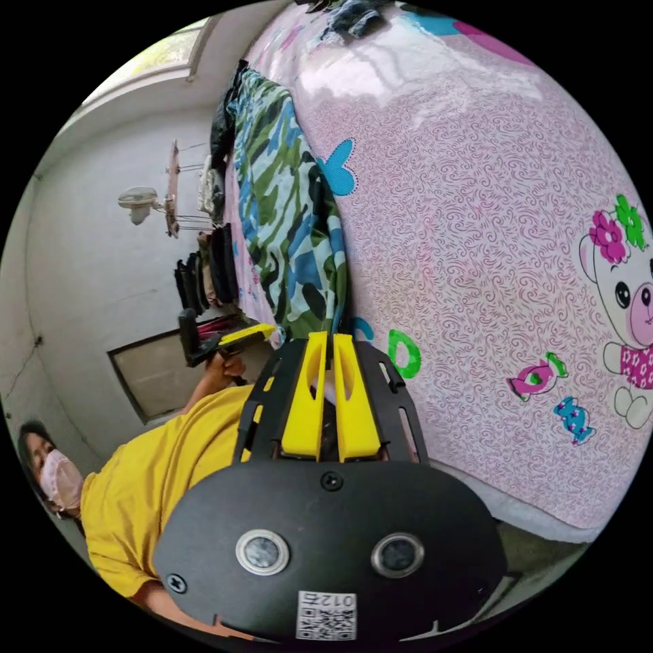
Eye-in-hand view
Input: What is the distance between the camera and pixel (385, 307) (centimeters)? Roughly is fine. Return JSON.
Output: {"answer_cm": 18}
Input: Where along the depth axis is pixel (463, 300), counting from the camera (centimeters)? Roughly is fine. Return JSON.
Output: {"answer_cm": 12}
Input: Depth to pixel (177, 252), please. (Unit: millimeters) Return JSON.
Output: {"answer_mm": 1471}
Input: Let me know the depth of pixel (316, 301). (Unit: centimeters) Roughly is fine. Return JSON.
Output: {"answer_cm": 26}
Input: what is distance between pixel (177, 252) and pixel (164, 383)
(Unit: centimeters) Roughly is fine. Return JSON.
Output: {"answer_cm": 148}
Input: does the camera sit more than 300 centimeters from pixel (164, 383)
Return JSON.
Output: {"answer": false}
